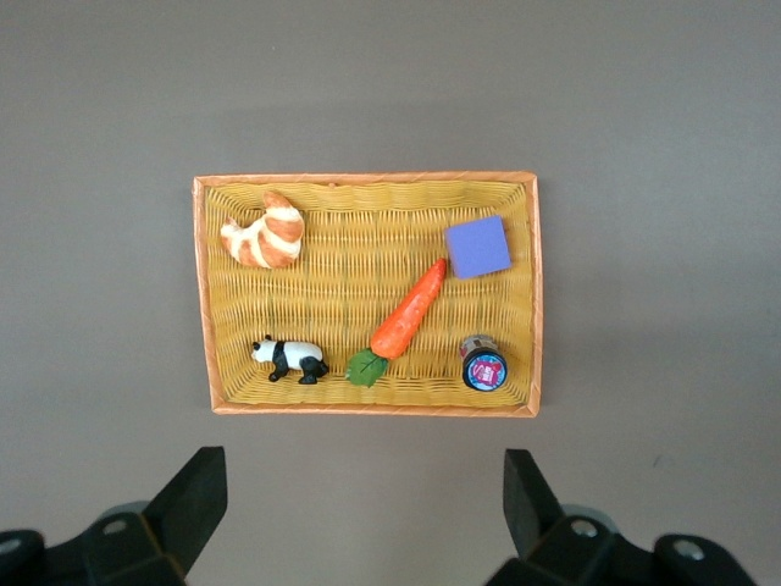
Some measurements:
Query: What advance is still needed to bring the fingertips level with the croissant? No need to be exact.
Result: 404 mm
Query: How far do the fingertips need to slide left or right to match up with the croissant? No need to be exact.
Result: 137 mm to the left
